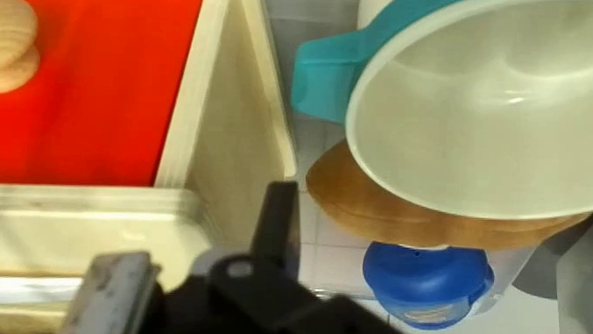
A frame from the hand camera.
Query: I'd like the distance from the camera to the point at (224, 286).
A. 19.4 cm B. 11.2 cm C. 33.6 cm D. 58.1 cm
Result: B
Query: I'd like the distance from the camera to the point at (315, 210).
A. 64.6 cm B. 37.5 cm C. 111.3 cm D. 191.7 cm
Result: B
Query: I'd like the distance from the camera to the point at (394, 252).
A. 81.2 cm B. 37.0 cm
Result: B
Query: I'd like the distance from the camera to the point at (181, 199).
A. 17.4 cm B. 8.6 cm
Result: A
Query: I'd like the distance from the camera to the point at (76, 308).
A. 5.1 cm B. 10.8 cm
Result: B
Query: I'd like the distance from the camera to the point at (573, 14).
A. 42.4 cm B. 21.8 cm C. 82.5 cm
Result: B
